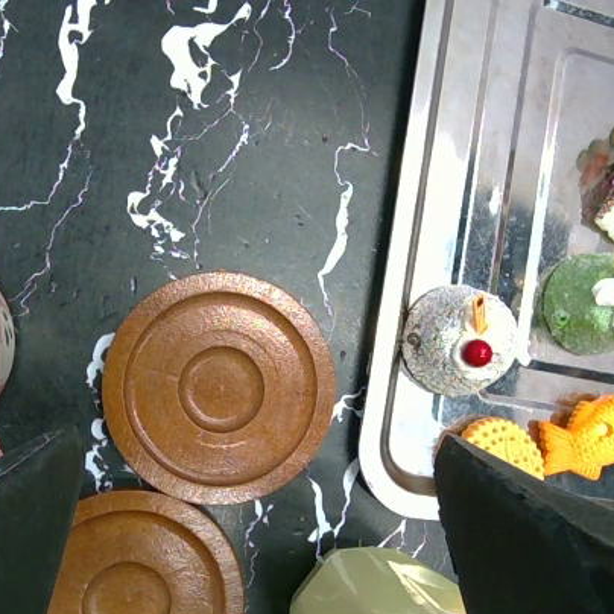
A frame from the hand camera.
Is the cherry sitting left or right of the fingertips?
My answer: right.
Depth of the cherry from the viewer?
Its depth is about 27.1 centimetres.
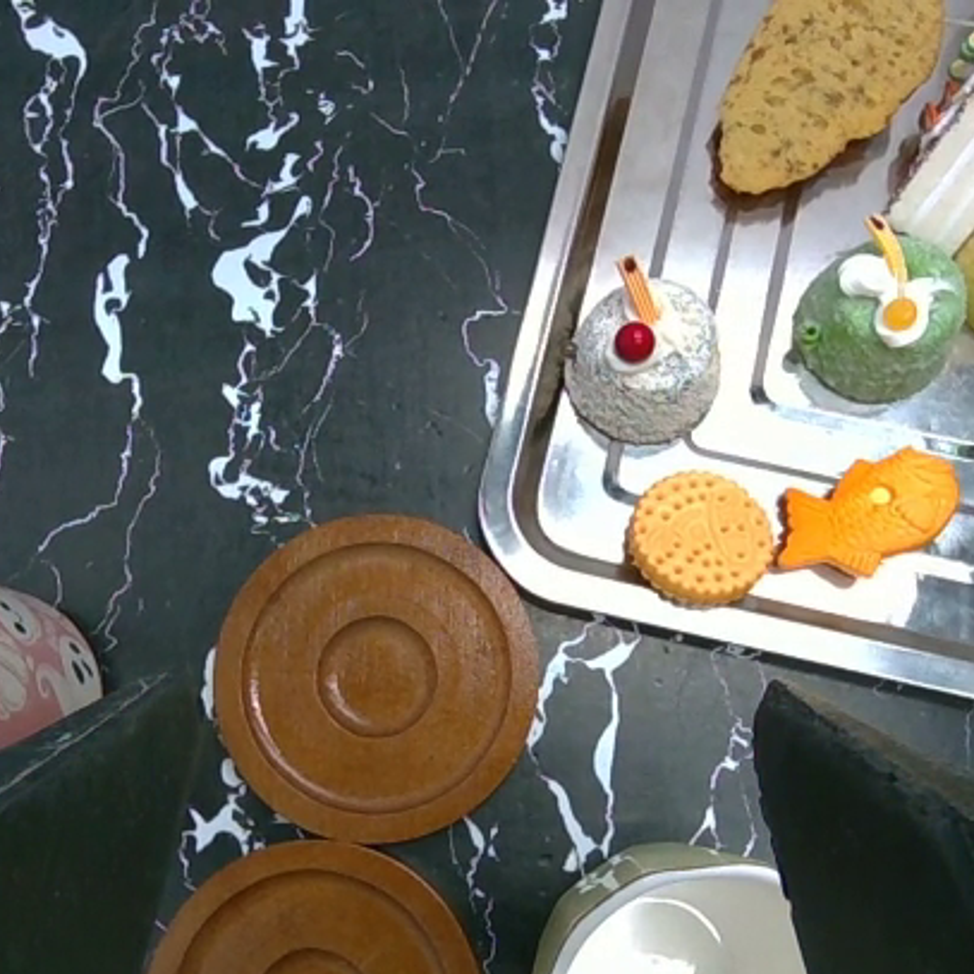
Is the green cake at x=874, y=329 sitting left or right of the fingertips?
My answer: right.
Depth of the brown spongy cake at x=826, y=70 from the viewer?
Its depth is about 33.5 centimetres.
